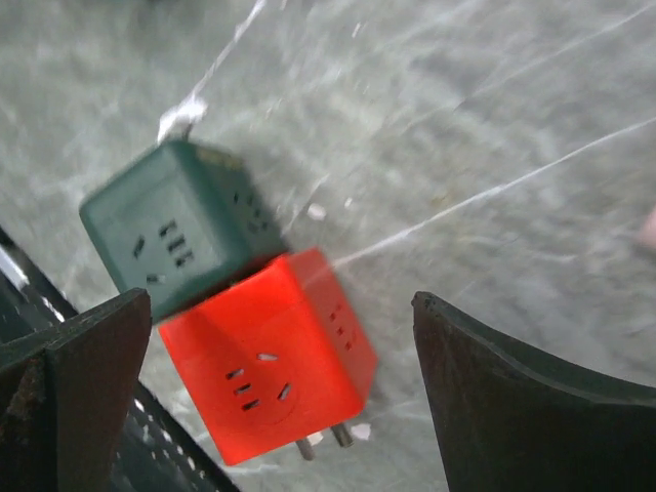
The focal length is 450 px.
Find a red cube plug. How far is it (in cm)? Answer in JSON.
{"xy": [269, 347], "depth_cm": 15.6}
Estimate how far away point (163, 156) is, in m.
0.161
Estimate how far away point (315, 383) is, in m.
0.153
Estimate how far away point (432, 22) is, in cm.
18.7
